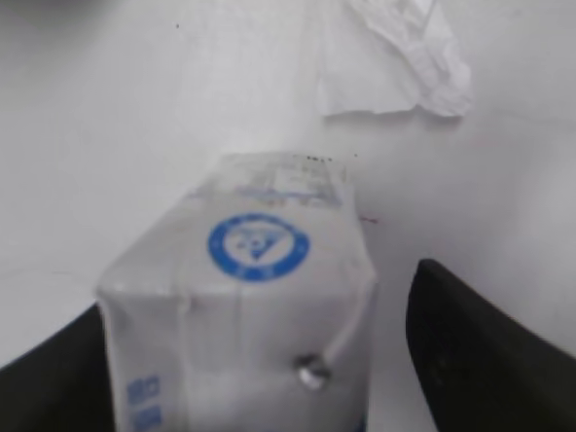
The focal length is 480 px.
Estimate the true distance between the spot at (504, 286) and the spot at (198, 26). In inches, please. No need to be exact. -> 5
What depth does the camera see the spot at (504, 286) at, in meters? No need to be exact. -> 0.16
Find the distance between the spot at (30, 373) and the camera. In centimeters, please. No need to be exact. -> 8
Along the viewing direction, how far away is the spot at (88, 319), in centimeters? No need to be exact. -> 9
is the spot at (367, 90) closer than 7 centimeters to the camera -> no
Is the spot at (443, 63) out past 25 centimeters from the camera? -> no
